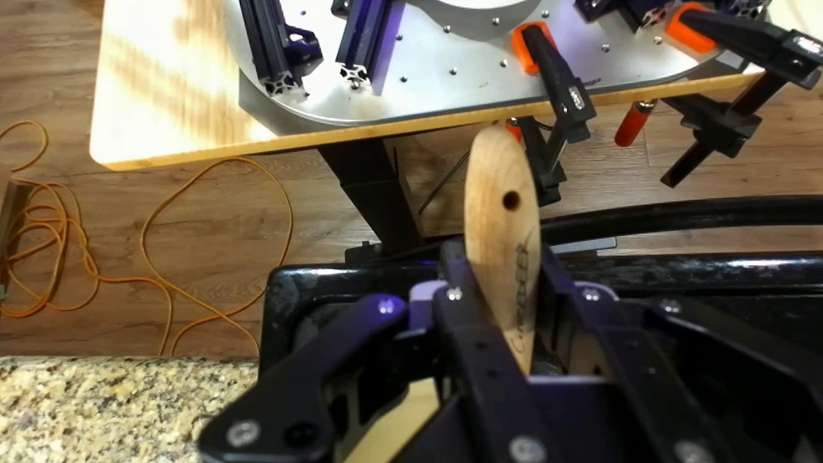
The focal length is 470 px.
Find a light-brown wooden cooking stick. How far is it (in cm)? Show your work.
Pixel: (500, 237)
Edge pixels: (465, 251), (540, 248)
Size in the image = √((540 - 465)² + (251 - 248)²) = 75 px
Real size ≈ 2.3 cm
Distance = focal length · real size / size in the image = 470 · 2.3 / 75 = 14.4 cm
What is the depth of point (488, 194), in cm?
13.8
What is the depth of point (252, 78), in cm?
39.4
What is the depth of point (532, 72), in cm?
36.8
